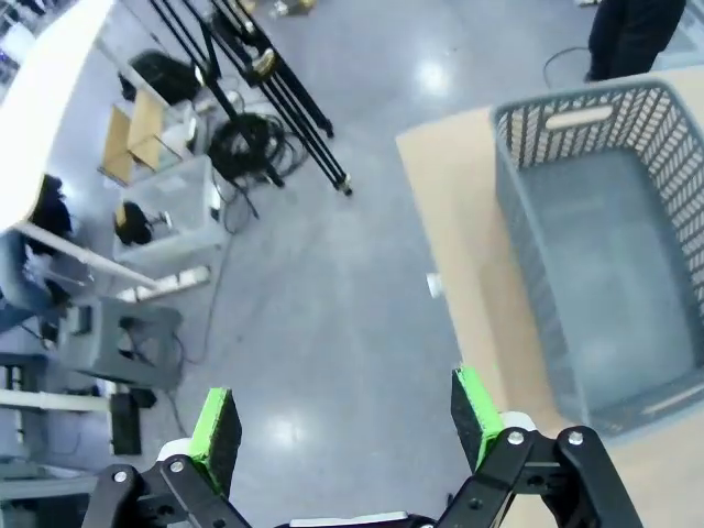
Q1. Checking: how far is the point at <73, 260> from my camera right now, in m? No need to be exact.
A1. around 1.89 meters

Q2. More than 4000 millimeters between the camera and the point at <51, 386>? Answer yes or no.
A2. no

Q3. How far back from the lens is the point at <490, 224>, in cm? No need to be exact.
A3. around 42 centimeters

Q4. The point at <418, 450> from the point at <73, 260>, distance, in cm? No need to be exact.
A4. around 204 centimeters

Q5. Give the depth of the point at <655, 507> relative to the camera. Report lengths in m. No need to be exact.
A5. around 0.28 meters

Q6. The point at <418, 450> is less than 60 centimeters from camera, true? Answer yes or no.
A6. no

